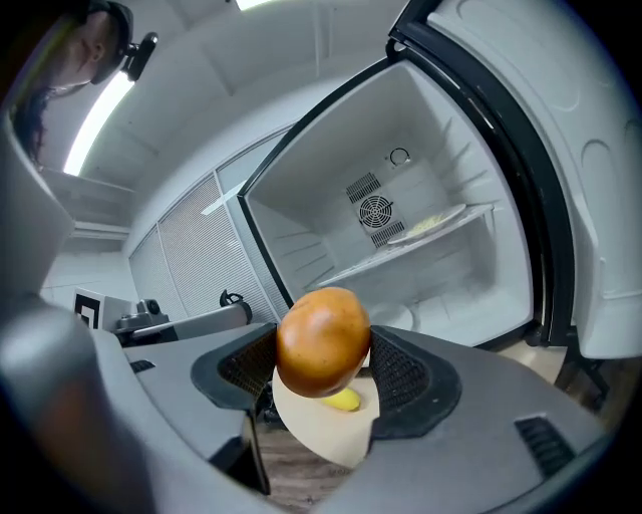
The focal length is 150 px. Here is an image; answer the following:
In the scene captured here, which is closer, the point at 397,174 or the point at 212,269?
the point at 397,174

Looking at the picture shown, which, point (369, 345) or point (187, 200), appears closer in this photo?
point (369, 345)

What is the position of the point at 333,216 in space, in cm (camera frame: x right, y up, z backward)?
(3.2, 10.8, -42.1)

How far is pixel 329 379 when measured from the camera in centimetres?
7.0

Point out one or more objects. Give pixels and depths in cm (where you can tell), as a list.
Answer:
- orange mango (322, 341): 7.3 cm
- yellow corn cob (343, 399)

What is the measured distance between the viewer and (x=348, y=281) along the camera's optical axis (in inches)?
17.75

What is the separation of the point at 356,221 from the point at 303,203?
15.1cm

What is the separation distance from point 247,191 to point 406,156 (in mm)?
367

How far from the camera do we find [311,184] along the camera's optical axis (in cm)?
34.6

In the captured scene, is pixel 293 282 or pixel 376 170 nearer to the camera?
pixel 293 282

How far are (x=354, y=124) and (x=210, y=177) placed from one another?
71.72 inches

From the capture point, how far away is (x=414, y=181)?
30.0cm

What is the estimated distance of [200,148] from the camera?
133.3 cm

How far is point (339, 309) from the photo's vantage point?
0.081 m

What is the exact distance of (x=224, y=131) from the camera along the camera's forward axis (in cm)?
131.5

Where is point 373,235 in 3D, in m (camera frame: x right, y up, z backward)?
(0.133, 0.049, -0.378)

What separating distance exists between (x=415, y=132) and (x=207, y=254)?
1790mm

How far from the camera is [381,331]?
0.078 metres
